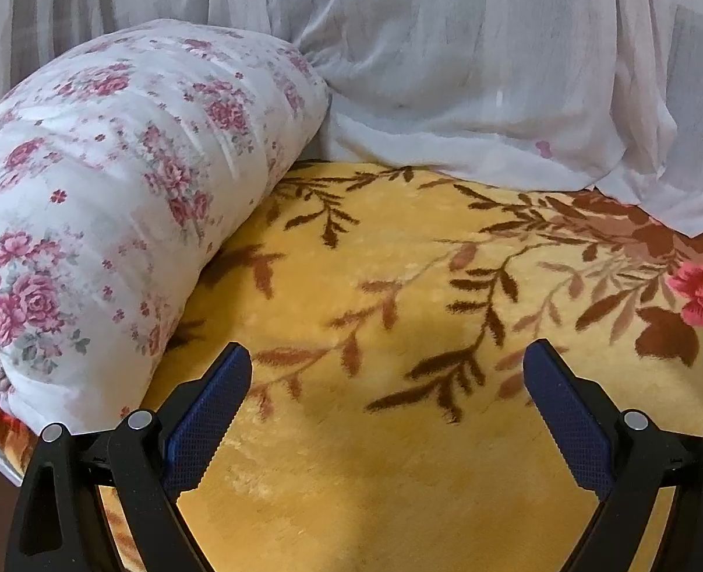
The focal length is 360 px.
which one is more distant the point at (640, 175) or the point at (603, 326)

the point at (640, 175)

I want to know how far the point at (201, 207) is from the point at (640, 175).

about 65.5 cm

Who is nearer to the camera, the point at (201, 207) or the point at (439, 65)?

the point at (201, 207)

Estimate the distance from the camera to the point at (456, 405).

about 25.1 cm

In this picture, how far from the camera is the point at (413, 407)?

about 25.3 cm

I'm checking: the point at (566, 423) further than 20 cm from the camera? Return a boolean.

false

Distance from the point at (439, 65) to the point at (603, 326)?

about 45.5 cm

